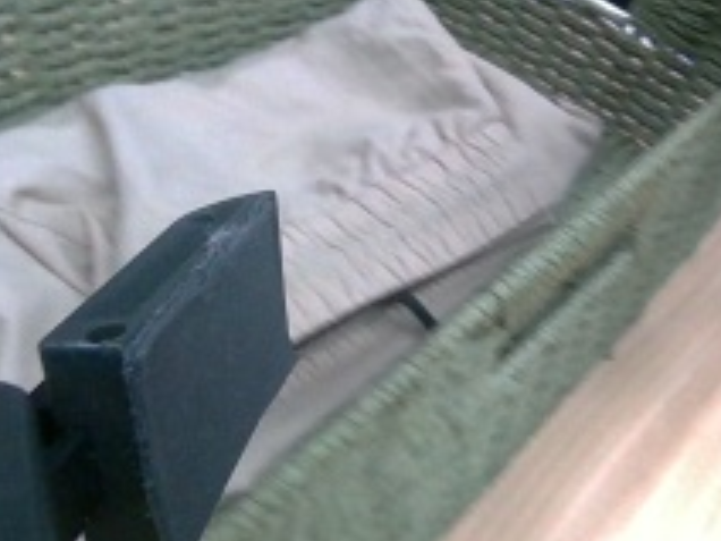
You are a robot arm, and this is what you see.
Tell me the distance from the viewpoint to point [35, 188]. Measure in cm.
about 29.3 centimetres

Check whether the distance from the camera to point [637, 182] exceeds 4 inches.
yes

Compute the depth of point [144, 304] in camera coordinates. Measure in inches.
about 2.9 inches

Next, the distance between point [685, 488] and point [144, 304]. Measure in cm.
about 25.5 centimetres

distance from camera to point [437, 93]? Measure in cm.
about 35.6 centimetres

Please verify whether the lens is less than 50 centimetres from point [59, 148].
yes

